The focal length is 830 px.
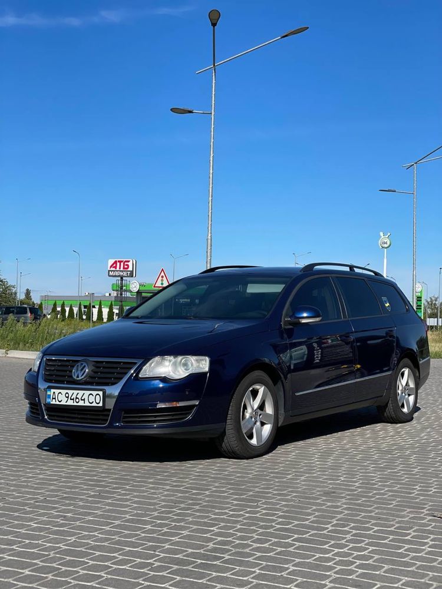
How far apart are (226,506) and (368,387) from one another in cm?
373

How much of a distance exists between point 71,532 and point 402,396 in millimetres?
5705

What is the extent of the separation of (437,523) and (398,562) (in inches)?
35.5

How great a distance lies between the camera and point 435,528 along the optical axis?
15.9 ft

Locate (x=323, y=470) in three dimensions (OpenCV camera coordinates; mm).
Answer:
(822, 1406, 6660)

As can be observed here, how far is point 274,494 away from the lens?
226 inches

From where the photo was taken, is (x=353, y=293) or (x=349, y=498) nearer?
(x=349, y=498)

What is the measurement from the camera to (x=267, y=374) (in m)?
7.37

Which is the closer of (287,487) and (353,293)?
(287,487)

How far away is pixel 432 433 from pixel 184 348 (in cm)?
353

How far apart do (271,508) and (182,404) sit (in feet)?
4.79

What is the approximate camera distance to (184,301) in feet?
27.5

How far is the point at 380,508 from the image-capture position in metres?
5.38

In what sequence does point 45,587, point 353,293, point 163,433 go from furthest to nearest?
point 353,293
point 163,433
point 45,587

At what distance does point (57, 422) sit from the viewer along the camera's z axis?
22.7ft

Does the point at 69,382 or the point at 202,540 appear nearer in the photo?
the point at 202,540

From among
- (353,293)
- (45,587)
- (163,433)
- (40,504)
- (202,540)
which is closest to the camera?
(45,587)

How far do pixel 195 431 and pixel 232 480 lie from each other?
605mm

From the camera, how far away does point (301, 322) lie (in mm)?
7680

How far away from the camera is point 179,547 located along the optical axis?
4.41 meters

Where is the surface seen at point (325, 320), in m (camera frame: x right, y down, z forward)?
(1.04, 0.26, 8.30)

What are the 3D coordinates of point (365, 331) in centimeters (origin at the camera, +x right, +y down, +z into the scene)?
(153, 39, 882)

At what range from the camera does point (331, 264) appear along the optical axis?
9094 millimetres
